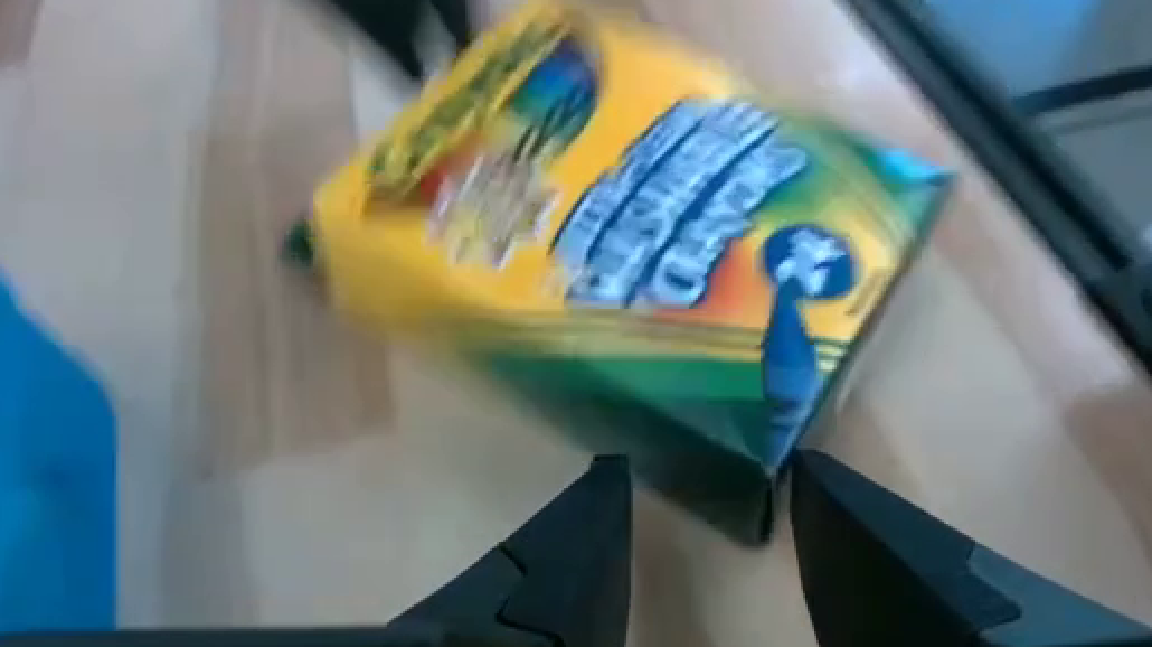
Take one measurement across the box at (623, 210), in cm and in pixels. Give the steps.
Real size ≈ 7.5 cm
Edge pixels: (522, 401), (705, 57)
Size in the image = √((705 - 522)² + (401 - 57)²) = 390 px
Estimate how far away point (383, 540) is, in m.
0.13
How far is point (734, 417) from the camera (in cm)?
10.9
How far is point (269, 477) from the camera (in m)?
0.14
